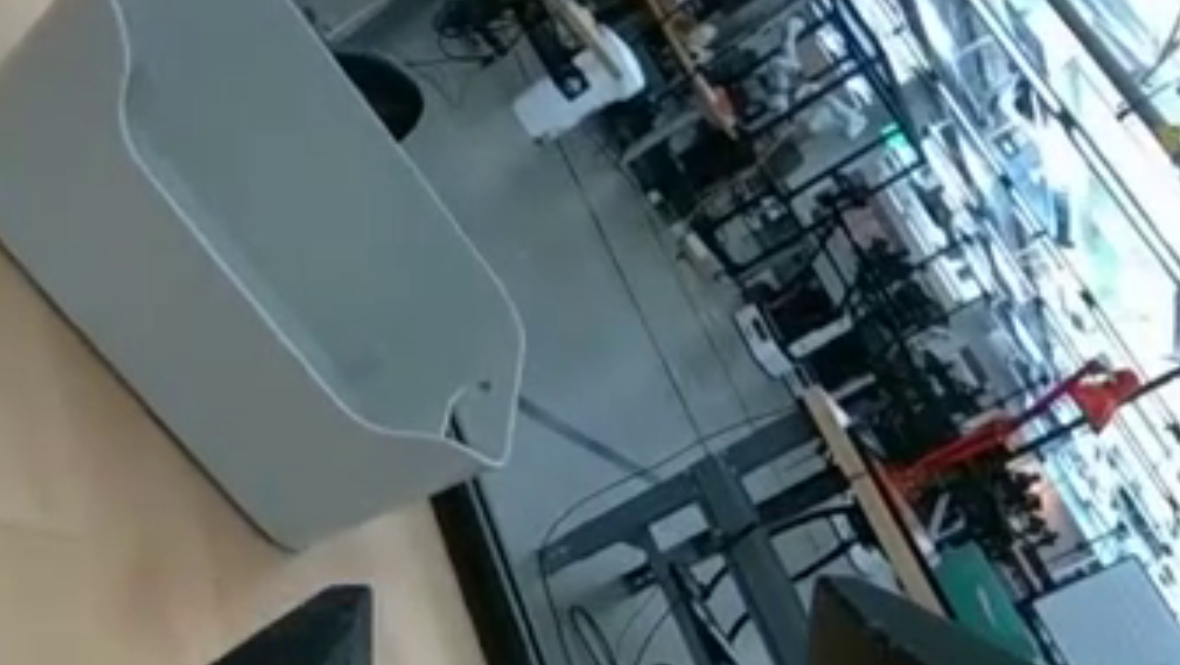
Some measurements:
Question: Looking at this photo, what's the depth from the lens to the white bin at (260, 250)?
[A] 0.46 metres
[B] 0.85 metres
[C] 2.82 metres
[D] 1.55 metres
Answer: A

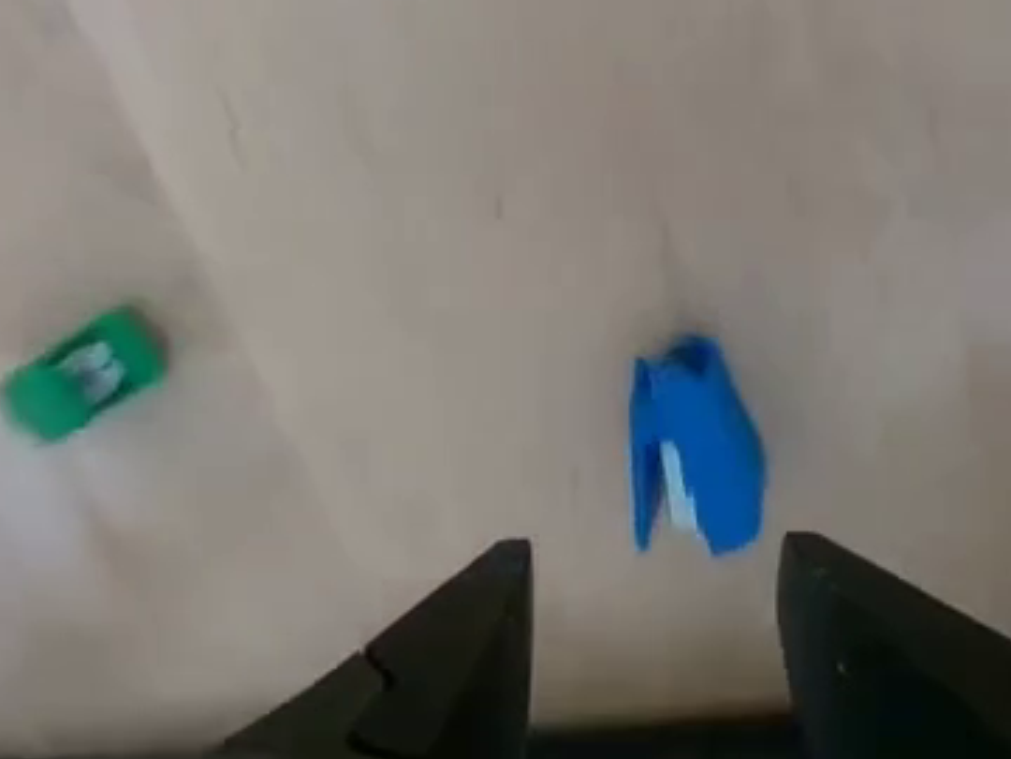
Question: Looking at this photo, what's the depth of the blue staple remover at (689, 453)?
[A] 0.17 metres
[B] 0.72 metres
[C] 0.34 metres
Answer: A

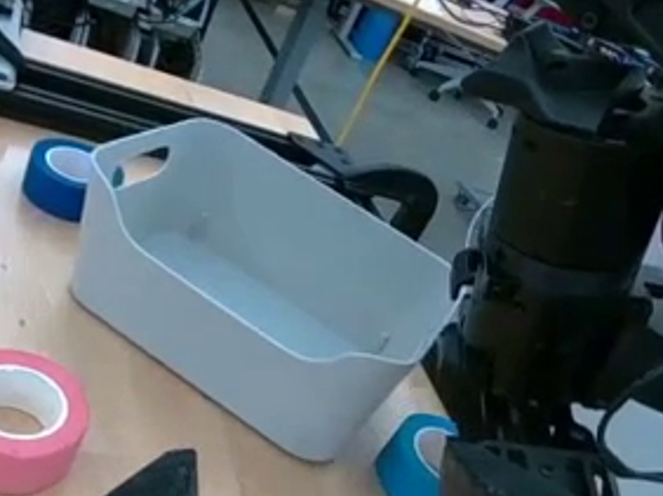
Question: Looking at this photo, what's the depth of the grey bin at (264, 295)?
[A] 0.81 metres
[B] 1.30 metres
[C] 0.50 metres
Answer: C

